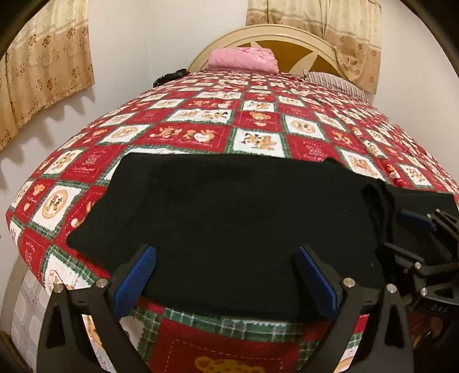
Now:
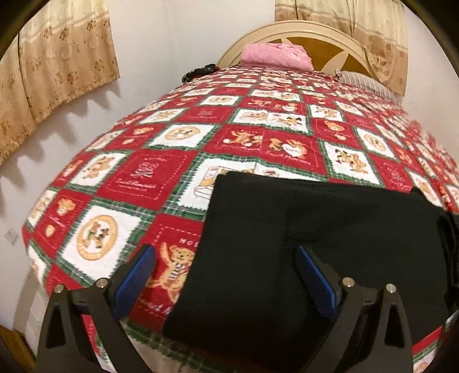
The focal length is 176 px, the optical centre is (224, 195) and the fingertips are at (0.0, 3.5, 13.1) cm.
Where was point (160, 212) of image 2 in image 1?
[93, 184]
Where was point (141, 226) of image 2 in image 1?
[80, 193]
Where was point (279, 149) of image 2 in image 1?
[190, 137]
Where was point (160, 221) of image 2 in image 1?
[91, 189]
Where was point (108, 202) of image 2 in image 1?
[65, 182]
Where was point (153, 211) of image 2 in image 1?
[89, 184]
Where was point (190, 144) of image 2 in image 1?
[126, 139]
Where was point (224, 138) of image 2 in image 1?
[152, 133]
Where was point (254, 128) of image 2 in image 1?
[180, 123]
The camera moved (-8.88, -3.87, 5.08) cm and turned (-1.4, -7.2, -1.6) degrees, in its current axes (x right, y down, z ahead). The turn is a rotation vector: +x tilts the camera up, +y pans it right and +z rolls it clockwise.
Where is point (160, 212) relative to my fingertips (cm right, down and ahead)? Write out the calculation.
Match in image 1: (93, 184)
Lens distortion: too large to triangulate
Depth by eye ≈ 15.0 cm
Right of the camera ≈ -5.7 cm
Down from the camera ≈ 1.5 cm
Offset = (right, down, depth) - fingertips = (-5.7, 1.5, 15.0) - (0.0, 3.5, 13.1) = (-5.7, -2.0, 1.9) cm
Is that point where the fingertips would close? no
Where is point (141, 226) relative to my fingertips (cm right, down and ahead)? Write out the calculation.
Match in image 1: (80, 193)
Lens distortion: too large to triangulate
Depth by eye ≈ 14.0 cm
Right of the camera ≈ -7.2 cm
Down from the camera ≈ 2.7 cm
Offset = (right, down, depth) - fingertips = (-7.2, 2.7, 14.0) - (0.0, 3.5, 13.1) = (-7.2, -0.8, 0.9) cm
Is that point where the fingertips would close? no
